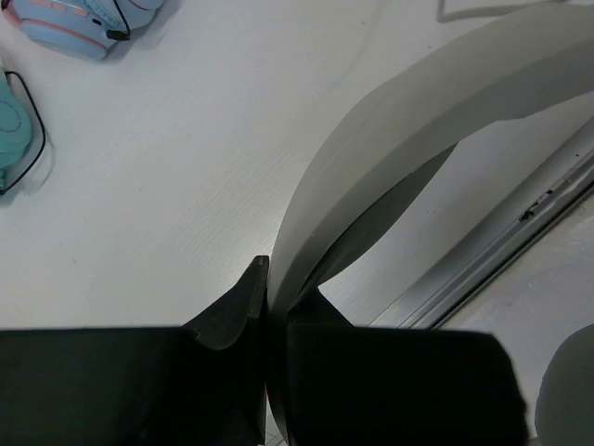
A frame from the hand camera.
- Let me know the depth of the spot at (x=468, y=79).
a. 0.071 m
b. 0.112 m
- a. 0.071 m
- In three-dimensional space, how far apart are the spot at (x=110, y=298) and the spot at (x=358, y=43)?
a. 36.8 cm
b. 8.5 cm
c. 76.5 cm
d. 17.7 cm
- a. 36.8 cm
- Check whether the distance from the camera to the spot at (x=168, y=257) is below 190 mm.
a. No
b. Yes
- a. No
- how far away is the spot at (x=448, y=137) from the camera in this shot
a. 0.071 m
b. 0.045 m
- a. 0.071 m
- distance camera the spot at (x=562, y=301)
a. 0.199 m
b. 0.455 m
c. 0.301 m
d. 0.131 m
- c. 0.301 m
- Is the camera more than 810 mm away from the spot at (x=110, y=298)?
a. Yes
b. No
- b. No
